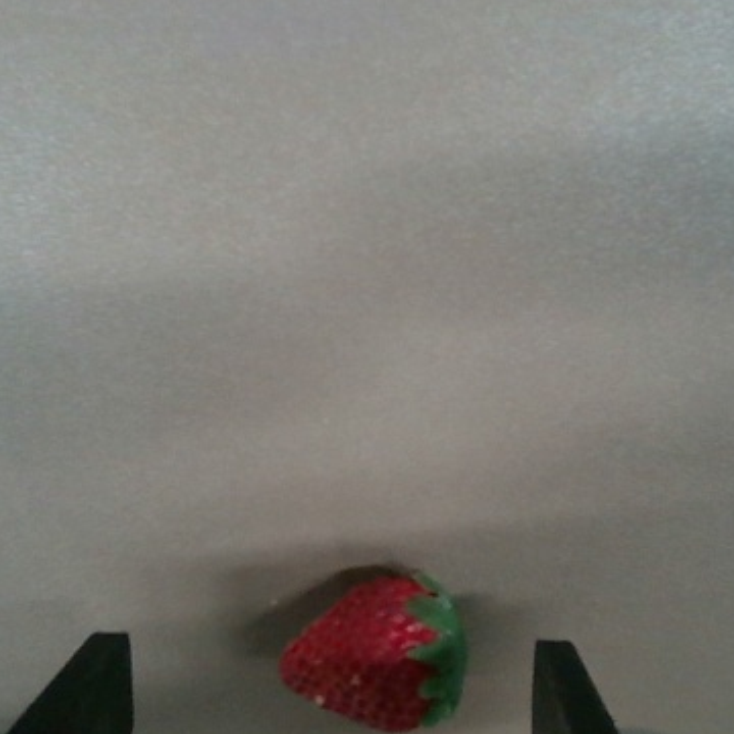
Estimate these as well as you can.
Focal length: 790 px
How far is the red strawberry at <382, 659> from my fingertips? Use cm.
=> 2.3 cm
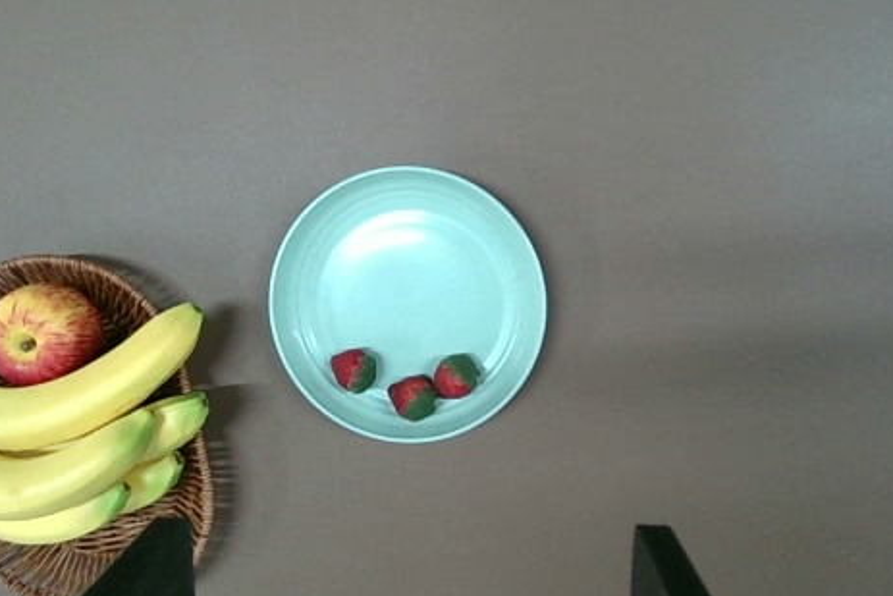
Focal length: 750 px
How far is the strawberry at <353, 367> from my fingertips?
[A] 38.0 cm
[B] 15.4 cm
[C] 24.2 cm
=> A
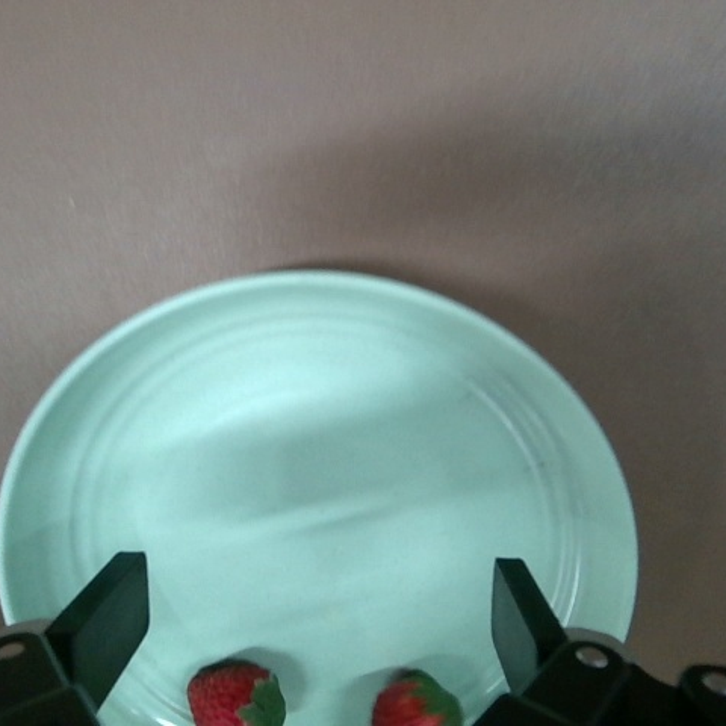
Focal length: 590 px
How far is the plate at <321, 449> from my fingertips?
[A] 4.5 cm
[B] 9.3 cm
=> A
